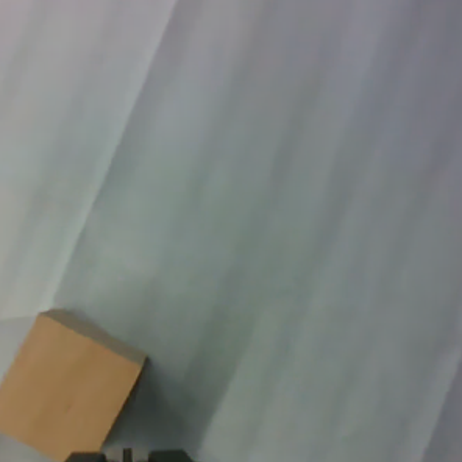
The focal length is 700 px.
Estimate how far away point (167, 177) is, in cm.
40.0
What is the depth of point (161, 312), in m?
0.399
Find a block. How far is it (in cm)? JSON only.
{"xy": [67, 383], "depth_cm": 34.2}
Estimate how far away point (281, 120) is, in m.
0.399
